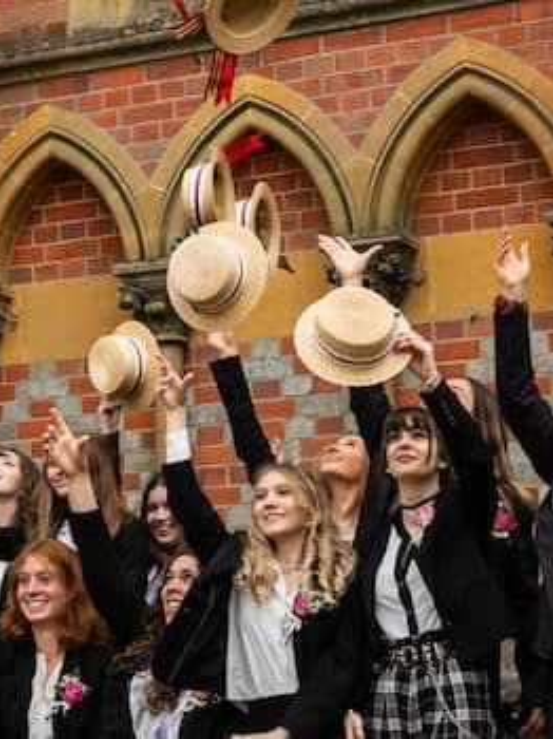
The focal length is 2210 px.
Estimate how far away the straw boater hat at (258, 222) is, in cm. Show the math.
Opposite edges: (237, 201), (283, 256)
True span ≈ 32.5 cm
Span in the image = sqrt((283 - 237)^2 + (256 - 201)^2) = 72 px
Distance from the camera = focal length * true span / span in the image = 2210 * 32.5 / 72 = 997.6 cm
